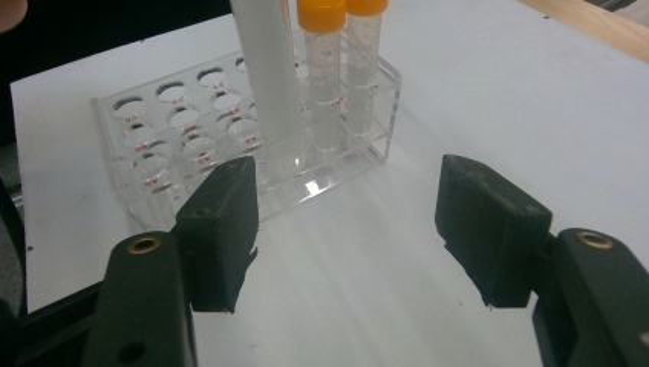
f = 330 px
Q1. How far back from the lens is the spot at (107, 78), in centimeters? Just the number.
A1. 30.8

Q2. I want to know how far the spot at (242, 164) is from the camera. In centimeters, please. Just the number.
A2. 9.8

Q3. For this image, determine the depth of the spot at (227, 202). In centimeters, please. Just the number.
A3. 7.9

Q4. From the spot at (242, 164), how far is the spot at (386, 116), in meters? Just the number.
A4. 0.127

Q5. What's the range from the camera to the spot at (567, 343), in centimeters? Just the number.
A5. 6.2

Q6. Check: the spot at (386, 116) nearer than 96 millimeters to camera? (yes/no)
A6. no

